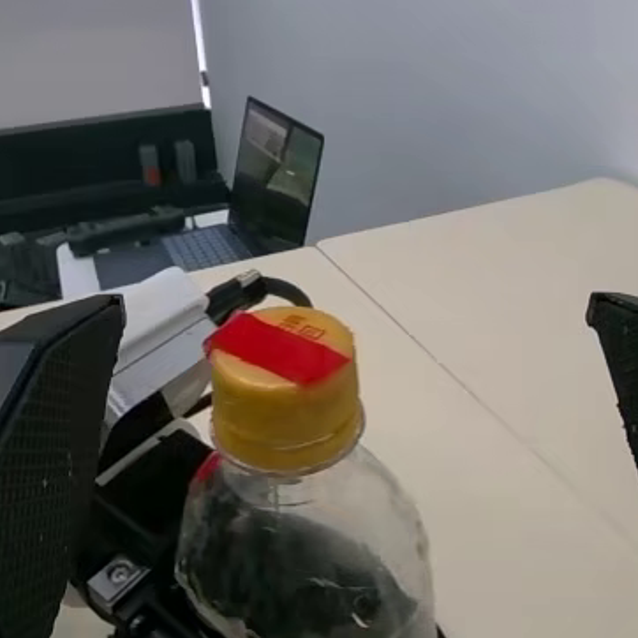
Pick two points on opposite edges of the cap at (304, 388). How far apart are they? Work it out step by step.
True size: about 2.6 cm
Opposite edges: (214, 391), (357, 387)
Size in the image = sqrt((357 - 214)^2 + (391 - 387)^2) = 143 px
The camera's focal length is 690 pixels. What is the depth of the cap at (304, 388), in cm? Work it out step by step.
Depth = focal length * true size / size in the image = 690 * 2.6 / 143 = 12.5 cm
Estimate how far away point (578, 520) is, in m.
0.369
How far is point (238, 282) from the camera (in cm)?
21.0
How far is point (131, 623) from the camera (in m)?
0.170
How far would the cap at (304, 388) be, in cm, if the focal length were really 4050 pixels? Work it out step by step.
Depth = focal length * true size / size in the image = 4050 * 2.6 / 143 = 73.6 cm
